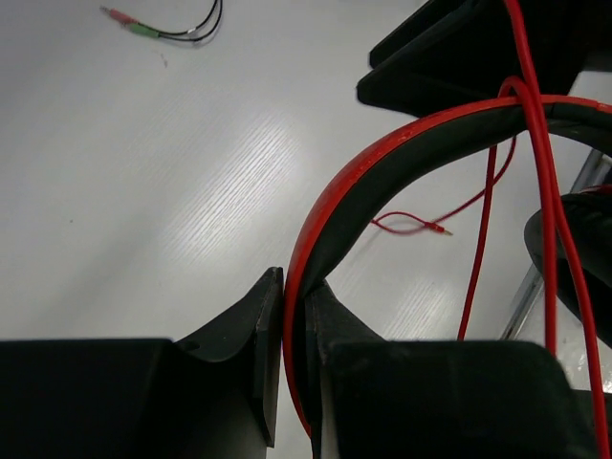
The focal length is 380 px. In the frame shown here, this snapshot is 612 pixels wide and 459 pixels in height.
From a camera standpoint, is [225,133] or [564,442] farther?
[225,133]

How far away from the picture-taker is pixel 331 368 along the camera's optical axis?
0.111 feet

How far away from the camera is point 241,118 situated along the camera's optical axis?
44.1 cm

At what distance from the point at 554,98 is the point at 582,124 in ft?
0.053

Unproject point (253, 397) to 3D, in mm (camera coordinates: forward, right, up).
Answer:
(65, -10, -28)

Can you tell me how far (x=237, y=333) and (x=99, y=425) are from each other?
0.171 ft

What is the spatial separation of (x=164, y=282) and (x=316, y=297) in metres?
0.319

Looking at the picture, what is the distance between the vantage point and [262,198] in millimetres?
423

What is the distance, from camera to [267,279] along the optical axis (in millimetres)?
126

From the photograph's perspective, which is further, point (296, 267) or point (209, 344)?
point (296, 267)

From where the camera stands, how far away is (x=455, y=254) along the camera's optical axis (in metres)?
0.444

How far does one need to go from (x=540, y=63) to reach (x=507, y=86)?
53mm

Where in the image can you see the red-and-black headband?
[402, 153]

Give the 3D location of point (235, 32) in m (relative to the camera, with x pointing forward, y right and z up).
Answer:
(0.465, -0.091, 0.253)

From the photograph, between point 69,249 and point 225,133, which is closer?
point 69,249

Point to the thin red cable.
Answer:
(548, 191)

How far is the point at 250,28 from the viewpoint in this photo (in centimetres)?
47.0

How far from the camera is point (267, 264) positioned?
407mm

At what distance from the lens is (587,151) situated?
509mm
